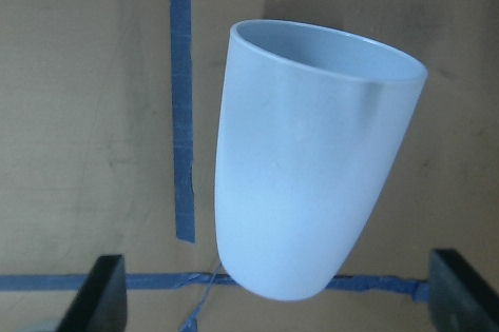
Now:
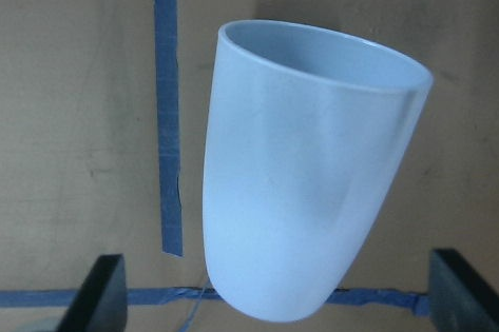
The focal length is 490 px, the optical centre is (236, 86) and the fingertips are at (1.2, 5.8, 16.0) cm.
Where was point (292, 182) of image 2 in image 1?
[298, 167]
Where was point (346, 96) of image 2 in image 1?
[347, 88]
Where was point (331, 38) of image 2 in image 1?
[335, 36]
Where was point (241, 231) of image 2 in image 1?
[250, 213]
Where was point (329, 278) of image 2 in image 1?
[333, 259]
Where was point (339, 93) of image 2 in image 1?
[341, 85]
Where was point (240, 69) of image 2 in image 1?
[250, 63]
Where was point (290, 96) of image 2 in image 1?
[296, 88]
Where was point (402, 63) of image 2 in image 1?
[400, 60]
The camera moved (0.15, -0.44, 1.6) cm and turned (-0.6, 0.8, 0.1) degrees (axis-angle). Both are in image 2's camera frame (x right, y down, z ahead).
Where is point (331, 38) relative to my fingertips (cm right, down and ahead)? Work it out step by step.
In image 1: (335, 36)
Lens distortion: small
With the camera's turn undone = (335, 36) rotated by (0.6, -0.8, -0.1) degrees = (328, 31)
Disparity in y = 31 - 38 = -7 px, too small to triangulate
Estimated depth: about 21.7 cm
Right of the camera = (x - centre x) * depth / focal length = (331 - 236) * 21.7 / 490 = 4.2 cm
Down from the camera = (y - centre y) * depth / focal length = (38 - 86) * 21.7 / 490 = -2.1 cm
Offset = (right, down, depth) - fingertips = (4.2, -2.1, 21.7) - (1.2, 5.8, 16.0) = (3.0, -7.9, 5.7) cm
Between the fingers? no
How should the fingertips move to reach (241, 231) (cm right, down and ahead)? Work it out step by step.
In image 1: (250, 213)
Lens distortion: small
With the camera's turn undone = (250, 213) rotated by (0.6, -0.8, -0.1) degrees = (243, 207)
Disparity in y = 207 - 231 = -24 px
Pixels from centre = 207 - 86 = 121 px
Depth = (focal length * move down - pixels from centre * move ahead) / disparity = (490 * (-0.44) - 121 * 1.6) / (-24) = (-215.6 - 193.6) / (-24) = -409.2 / (-24) = 17.1 cm
Right of the camera = (x - centre x) * depth / focal length = (241 - 236) * 17.1 / 490 = 0.2 cm
Down from the camera = (y - centre y) * depth / focal length = (231 - 86) * 17.1 / 490 = 5.1 cm
Offset = (right, down, depth) - fingertips = (0.2, 5.1, 17.1) - (1.2, 5.8, 16.0) = (-1.0, -0.7, 1.1) cm
Between the fingers? maybe
